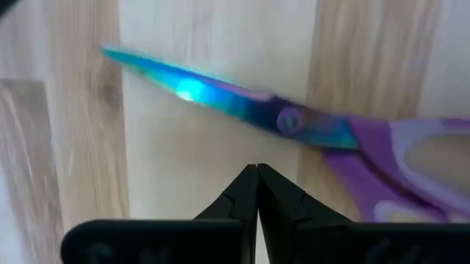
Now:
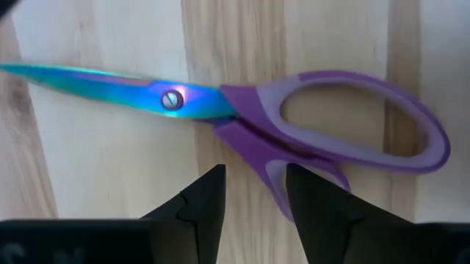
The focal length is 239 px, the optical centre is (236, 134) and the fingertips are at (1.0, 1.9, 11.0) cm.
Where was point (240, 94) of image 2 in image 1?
[370, 130]
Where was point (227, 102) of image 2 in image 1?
[353, 135]
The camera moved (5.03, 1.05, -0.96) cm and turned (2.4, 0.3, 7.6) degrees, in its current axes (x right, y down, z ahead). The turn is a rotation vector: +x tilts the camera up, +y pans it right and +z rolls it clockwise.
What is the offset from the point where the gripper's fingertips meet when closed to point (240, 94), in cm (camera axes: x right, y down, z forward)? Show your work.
Same point in image 1: (370, 130)
Lens distortion: small
Without the rotation = (370, 130) rotated by (-2.4, -0.3, -7.6) degrees = (367, 122)
Parallax in x = 367 − 240 = 127 px
Pixels from centre = 367 − 236 = 131 px
Depth = (focal length × move right − pixels from centre × move ahead) ÷ parallax = (239 × 5.03 − 131 × (-0.96)) ÷ 127 = (1202.17 − (-125.76)) ÷ 127 = 1327.93 ÷ 127 = 10.5 cm
Right of the camera = (x − centre x) × depth ÷ focal length = (240 − 236) × 10.5 ÷ 239 = 0.2 cm
Down from the camera = (y − centre y) × depth ÷ focal length = (94 − 134) × 10.5 ÷ 239 = -1.8 cm
Offset = (right, down, depth) − fingertips = (0.2, -1.8, 10.5) − (1.0, 1.9, 11.0) = (-0.8, -3.7, -0.5) cm
Between the fingers? no
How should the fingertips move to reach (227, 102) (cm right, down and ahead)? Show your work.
Same point in image 1: (353, 135)
Lens distortion: small
Without the rotation = (353, 135) rotated by (-2.4, -0.3, -7.6) degrees = (351, 130)
Parallax in x = 351 − 227 = 124 px
Pixels from centre = 351 − 236 = 115 px
Depth = (focal length × move right − pixels from centre × move ahead) ÷ parallax = (239 × 5.03 − 115 × (-0.96)) ÷ 124 = (1202.17 − (-110.4)) ÷ 124 = 1312.57 ÷ 124 = 10.6 cm
Right of the camera = (x − centre x) × depth ÷ focal length = (227 − 236) × 10.6 ÷ 239 = -0.4 cm
Down from the camera = (y − centre y) × depth ÷ focal length = (102 − 134) × 10.6 ÷ 239 = -1.4 cm
Offset = (right, down, depth) − fingertips = (-0.4, -1.4, 10.6) − (1.0, 1.9, 11.0) = (-1.4, -3.3, -0.4) cm
Between the fingers? no
